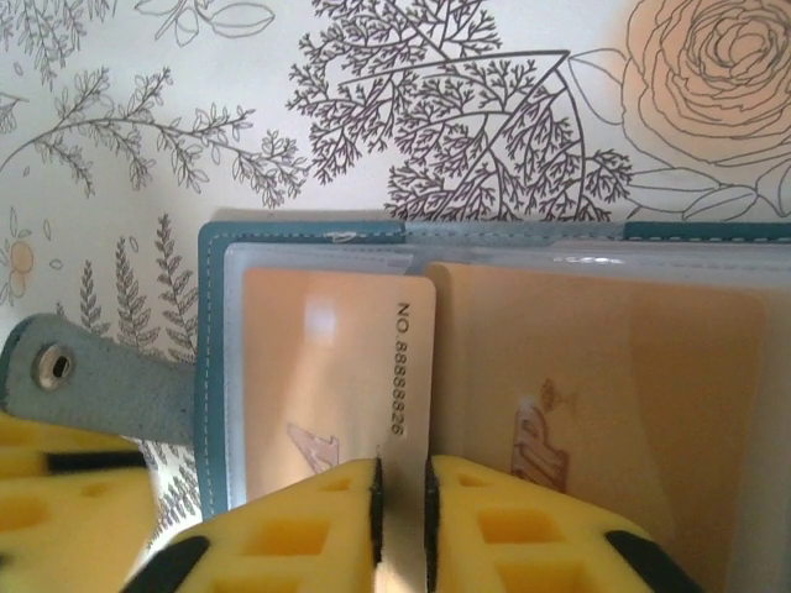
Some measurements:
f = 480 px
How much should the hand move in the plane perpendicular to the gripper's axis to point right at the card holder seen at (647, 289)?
0.036 meters to the right and 0.042 meters up, roughly.
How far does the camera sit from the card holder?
Roughly 0.073 meters from the viewpoint.
